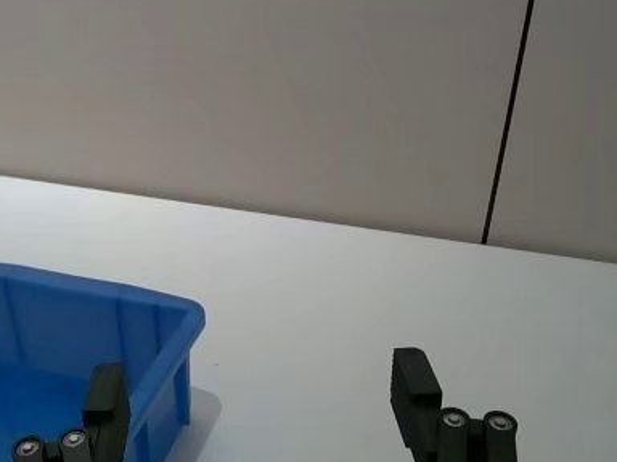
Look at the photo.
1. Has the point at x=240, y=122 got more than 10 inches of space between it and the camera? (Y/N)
Y.
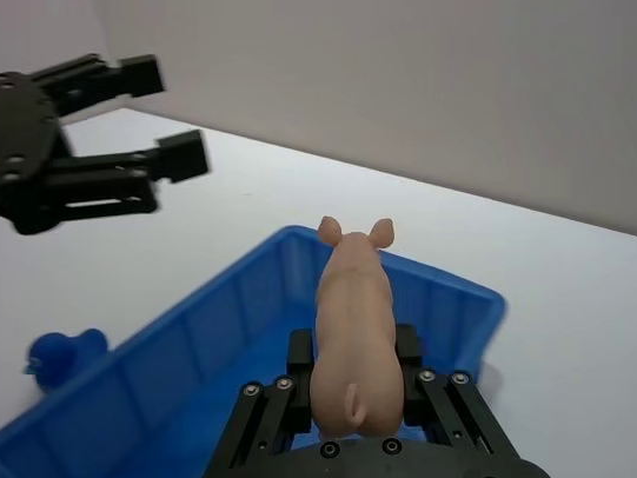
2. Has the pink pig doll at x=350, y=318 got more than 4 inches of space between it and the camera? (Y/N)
Y.
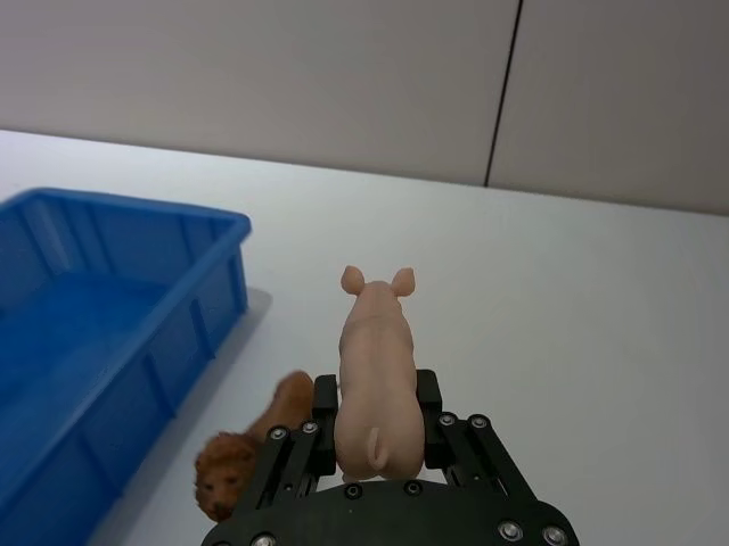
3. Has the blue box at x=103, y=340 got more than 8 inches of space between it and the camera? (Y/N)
Y.
